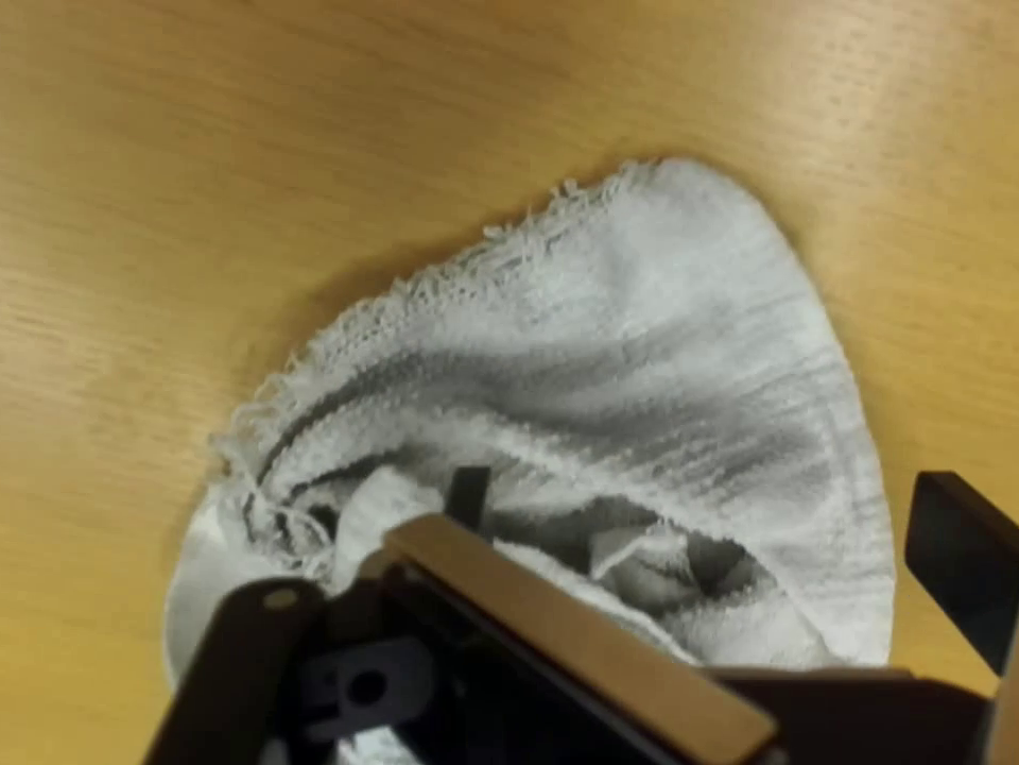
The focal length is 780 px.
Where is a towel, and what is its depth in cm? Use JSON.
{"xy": [607, 359], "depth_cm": 21.3}
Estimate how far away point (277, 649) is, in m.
0.091
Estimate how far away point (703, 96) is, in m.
0.187
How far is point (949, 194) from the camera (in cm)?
19.9
